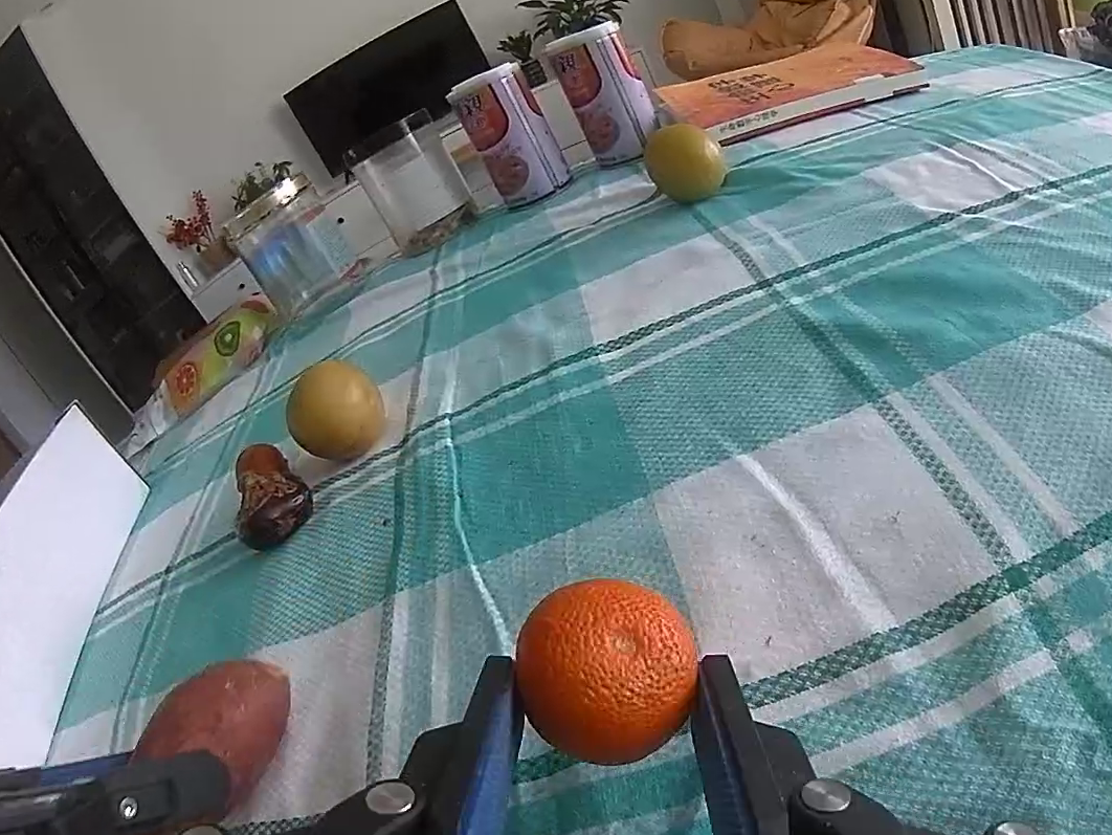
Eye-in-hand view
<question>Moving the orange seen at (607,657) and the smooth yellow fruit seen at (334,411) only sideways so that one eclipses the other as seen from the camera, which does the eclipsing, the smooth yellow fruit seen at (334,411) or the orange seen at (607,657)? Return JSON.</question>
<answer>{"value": "the orange"}</answer>
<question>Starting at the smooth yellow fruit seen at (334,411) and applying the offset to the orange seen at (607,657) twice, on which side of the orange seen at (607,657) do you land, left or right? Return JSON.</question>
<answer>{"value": "right"}</answer>
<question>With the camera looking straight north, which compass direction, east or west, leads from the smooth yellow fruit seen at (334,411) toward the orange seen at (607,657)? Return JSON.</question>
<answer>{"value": "east"}</answer>
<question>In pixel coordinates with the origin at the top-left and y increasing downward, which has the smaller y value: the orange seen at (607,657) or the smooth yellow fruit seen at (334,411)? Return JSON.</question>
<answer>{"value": "the smooth yellow fruit"}</answer>
